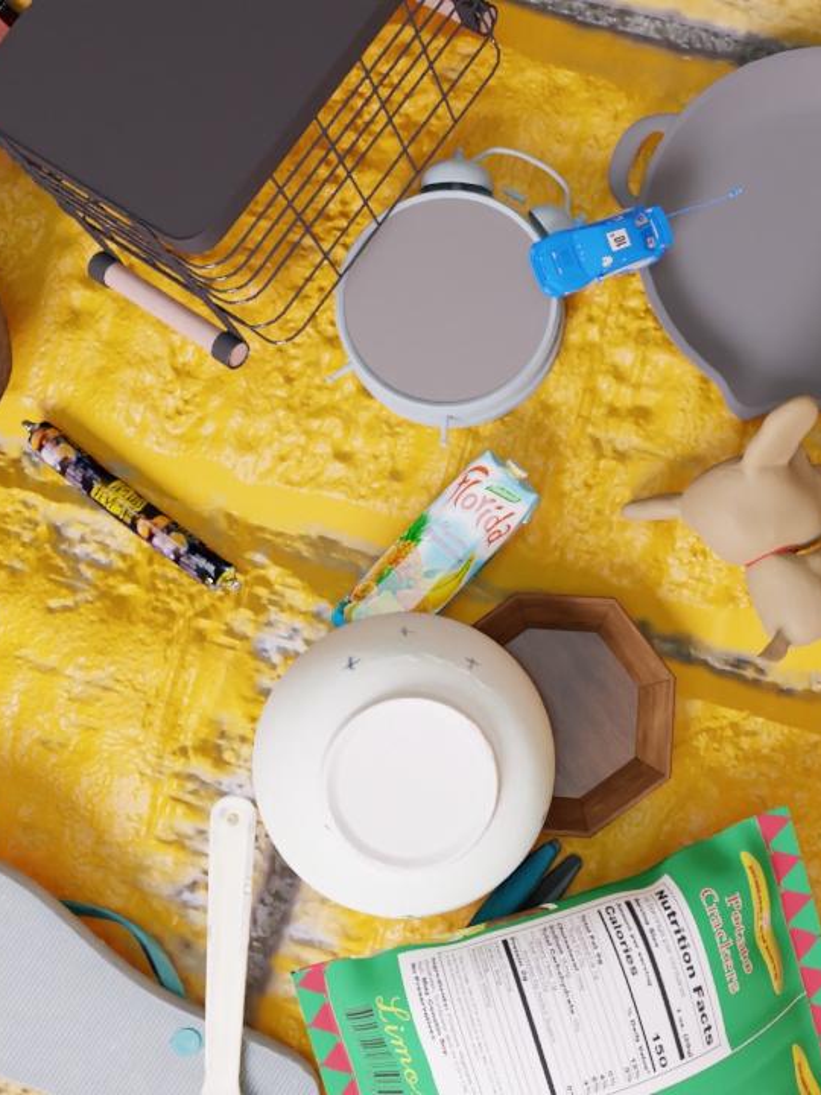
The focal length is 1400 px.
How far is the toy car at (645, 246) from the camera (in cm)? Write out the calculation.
Edge pixels: (531, 269), (741, 192)
Real span ≈ 11.2 cm
Apparent span = √((741 − 531)² + (269 − 192)²) = 224 px
Distance from the camera = focal length × real span / apparent span = 1400 × 11.2 / 224 = 70.0 cm
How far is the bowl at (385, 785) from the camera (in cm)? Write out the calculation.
Edge pixels: (403, 613), (403, 918)
Real span ≈ 14.8 cm
Apparent span = 918 − 613 = 305 px
Distance from the camera = focal length × real span / apparent span = 1400 × 14.8 / 305 = 67.9 cm
